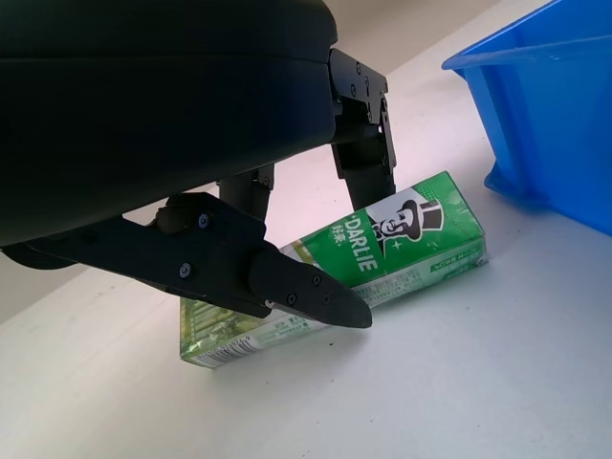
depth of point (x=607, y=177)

4.8 inches.

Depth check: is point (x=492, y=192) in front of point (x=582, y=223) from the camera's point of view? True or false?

false

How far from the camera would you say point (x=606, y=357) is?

Around 4.2 inches.

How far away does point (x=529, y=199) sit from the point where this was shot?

About 6.4 inches.

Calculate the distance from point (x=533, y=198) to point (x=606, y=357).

Close to 3.0 inches.

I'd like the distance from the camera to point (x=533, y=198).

It's about 6.4 inches away.

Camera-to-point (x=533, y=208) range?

Estimated at 6.4 inches.

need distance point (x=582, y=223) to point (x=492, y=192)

Roughly 1.7 inches in a straight line.

